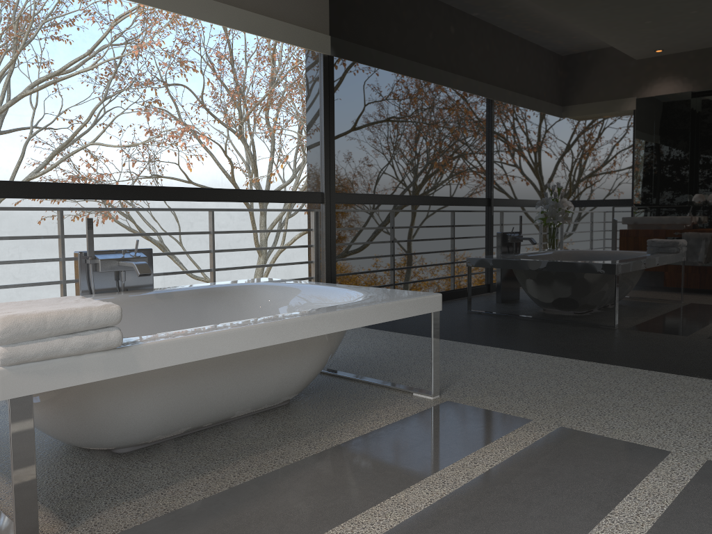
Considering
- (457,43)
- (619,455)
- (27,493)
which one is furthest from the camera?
(457,43)

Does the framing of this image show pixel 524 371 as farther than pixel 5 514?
Yes

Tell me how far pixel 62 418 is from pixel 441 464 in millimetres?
1307

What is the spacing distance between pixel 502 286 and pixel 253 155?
1600 cm

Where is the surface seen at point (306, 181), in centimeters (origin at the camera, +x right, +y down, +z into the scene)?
(-169, -271, 2098)

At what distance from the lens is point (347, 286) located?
328cm

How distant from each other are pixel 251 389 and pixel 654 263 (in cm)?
232

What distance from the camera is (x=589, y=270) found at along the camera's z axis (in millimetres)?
3662

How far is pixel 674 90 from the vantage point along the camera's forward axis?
3.30 metres

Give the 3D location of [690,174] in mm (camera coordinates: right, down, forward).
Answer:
(1773, -456, 3273)

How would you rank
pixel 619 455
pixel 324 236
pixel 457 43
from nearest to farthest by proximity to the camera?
pixel 619 455
pixel 457 43
pixel 324 236

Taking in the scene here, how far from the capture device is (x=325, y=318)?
2380 millimetres

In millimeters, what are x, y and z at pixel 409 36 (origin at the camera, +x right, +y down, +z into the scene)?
(388, -1615, 4438)

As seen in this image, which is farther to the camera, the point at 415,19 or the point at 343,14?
the point at 343,14

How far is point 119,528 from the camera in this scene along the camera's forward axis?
5.72 feet

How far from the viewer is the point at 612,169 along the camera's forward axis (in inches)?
139

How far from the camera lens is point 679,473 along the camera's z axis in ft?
6.83

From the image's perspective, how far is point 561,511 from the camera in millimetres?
1819

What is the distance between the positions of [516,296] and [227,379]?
2246 millimetres

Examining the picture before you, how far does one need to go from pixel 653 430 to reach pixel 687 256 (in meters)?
1.22

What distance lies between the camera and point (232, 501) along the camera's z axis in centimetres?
190

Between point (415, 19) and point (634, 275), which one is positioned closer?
point (634, 275)

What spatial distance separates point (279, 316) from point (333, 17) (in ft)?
11.1
